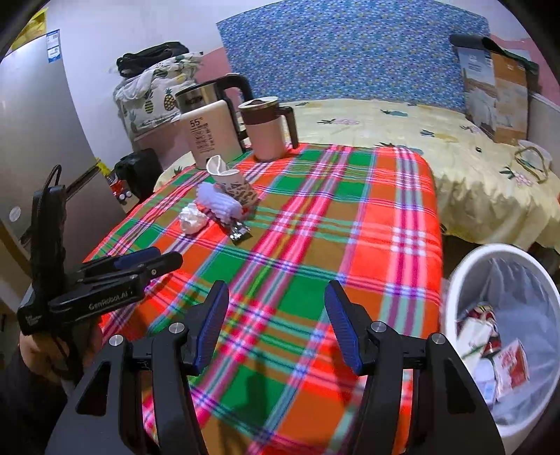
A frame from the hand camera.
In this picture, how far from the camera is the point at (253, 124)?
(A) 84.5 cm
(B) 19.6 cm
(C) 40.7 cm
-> (C)
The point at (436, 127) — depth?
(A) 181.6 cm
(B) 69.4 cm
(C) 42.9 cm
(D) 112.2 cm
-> (B)
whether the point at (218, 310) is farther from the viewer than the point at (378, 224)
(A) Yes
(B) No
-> (B)
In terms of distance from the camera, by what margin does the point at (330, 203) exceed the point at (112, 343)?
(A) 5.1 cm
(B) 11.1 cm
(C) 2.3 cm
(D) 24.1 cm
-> (D)
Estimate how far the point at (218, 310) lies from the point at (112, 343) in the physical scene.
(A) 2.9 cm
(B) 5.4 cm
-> (B)
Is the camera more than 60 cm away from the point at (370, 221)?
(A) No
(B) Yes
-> (A)
